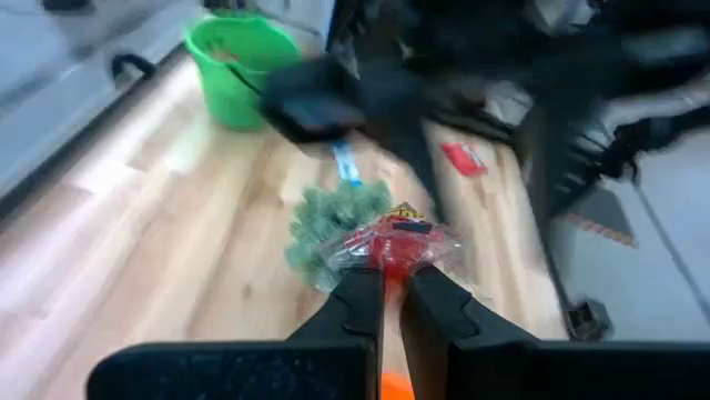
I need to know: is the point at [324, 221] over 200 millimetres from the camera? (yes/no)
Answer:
yes
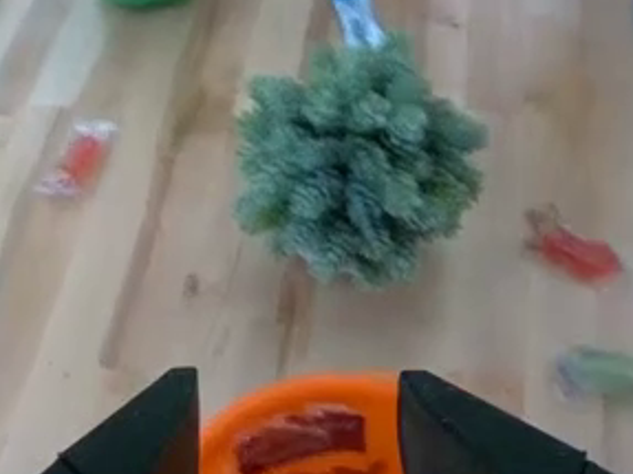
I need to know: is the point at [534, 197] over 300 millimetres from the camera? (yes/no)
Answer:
yes
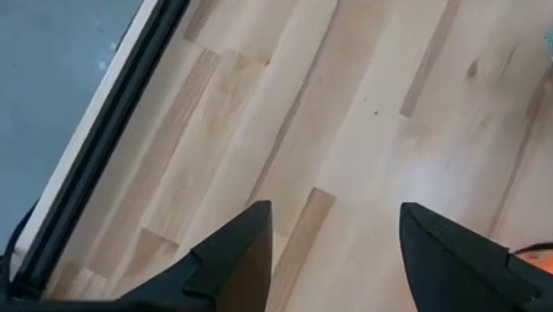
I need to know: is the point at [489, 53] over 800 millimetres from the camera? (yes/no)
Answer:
no
